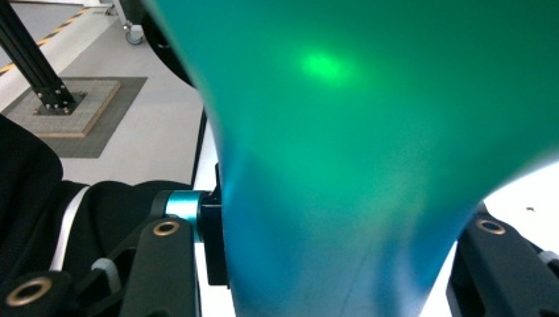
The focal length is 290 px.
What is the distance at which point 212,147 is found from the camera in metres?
0.262

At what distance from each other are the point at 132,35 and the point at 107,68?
0.387 metres

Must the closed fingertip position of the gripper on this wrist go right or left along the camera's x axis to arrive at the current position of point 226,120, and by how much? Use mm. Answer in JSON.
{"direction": "left", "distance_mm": 19}

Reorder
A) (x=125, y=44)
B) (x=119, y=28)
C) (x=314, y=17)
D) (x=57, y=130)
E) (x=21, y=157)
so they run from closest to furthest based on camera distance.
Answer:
(x=314, y=17)
(x=21, y=157)
(x=57, y=130)
(x=125, y=44)
(x=119, y=28)

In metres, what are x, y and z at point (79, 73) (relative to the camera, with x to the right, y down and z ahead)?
(-1.255, -0.540, 1.792)

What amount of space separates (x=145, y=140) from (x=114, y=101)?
0.430 metres

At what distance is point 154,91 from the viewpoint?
5.383 feet

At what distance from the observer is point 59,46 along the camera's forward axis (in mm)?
2016

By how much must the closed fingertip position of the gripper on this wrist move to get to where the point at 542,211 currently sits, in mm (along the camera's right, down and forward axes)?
(187, 31, 99)

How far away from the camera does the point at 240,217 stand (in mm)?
64

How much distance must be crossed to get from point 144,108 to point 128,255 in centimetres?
163.6

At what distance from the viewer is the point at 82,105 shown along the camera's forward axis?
1.547 meters

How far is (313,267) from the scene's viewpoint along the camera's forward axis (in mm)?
63

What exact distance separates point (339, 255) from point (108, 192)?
1.160ft

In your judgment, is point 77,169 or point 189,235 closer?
point 189,235

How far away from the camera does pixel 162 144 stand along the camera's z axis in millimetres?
1341

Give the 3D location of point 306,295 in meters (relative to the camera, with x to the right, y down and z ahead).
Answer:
(0.007, 0.033, 0.069)

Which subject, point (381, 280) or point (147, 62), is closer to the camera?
point (381, 280)

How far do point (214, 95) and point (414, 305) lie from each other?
0.076 m

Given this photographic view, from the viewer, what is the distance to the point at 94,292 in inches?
2.50

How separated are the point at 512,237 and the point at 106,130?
1639 millimetres

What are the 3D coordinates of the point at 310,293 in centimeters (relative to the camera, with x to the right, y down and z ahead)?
(0.8, 3.2, 6.8)

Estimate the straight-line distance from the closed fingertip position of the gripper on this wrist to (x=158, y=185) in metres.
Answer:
0.298

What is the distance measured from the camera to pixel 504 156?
4.7 cm

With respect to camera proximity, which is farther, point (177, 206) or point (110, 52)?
point (110, 52)

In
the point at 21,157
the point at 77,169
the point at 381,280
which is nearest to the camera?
the point at 381,280

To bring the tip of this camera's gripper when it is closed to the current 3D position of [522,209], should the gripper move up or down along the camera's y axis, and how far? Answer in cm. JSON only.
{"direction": "down", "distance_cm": 3.0}
